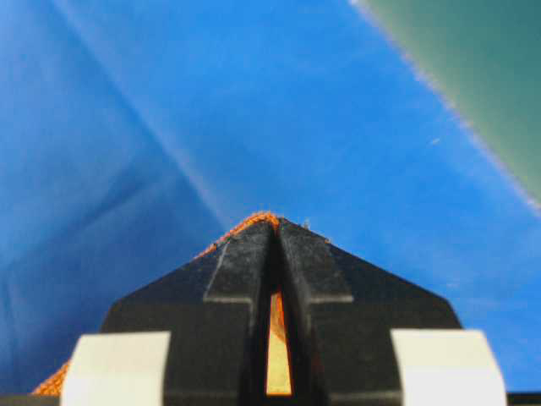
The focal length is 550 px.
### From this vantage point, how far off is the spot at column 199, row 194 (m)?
0.326 metres

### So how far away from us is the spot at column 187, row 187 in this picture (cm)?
32.7 centimetres

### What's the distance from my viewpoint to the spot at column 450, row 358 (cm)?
7.2 centimetres

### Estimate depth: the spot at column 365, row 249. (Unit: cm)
32.2 centimetres

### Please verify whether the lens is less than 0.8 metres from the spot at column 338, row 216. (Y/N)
Y

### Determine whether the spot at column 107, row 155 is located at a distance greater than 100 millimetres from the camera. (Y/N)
Y

